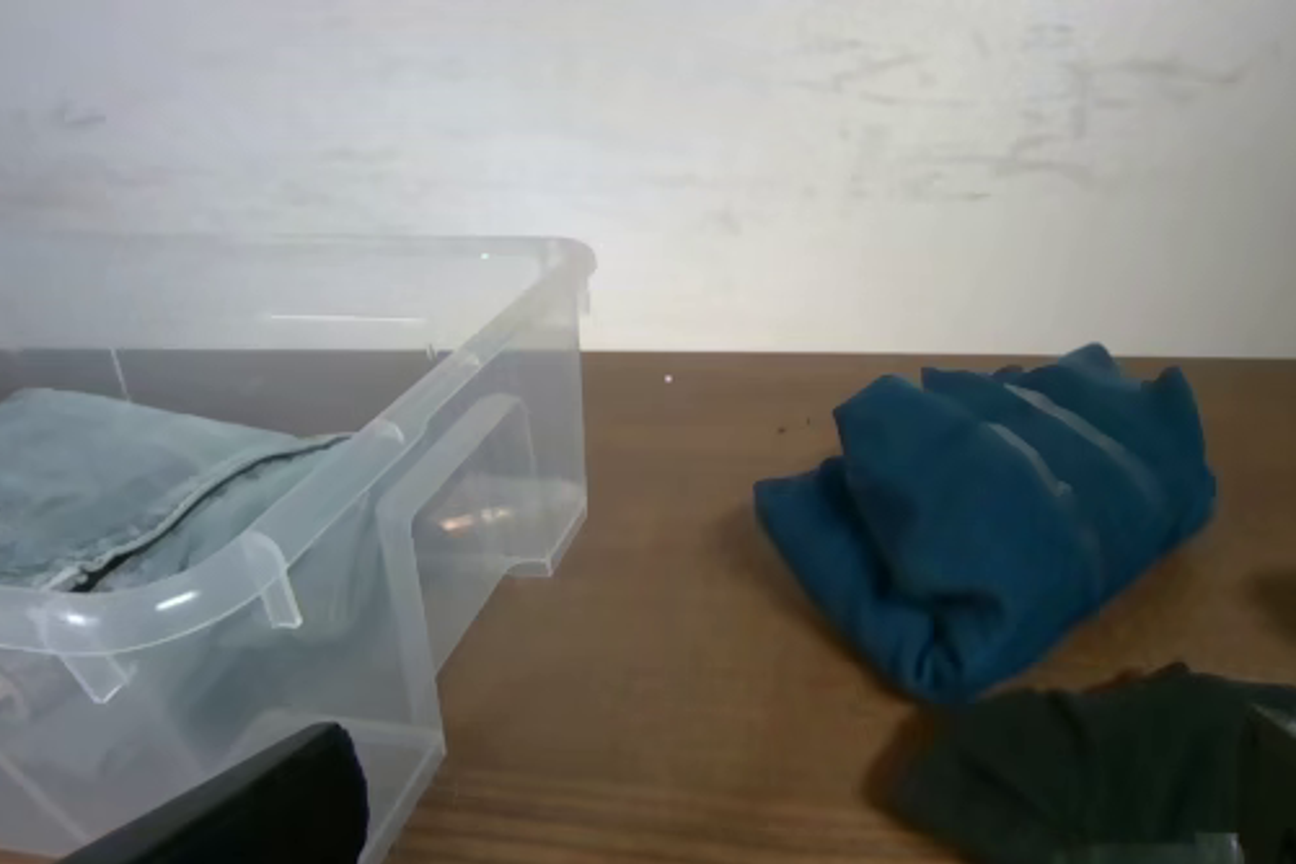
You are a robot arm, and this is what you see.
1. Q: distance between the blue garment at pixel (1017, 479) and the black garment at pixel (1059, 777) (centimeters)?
about 10.3 cm
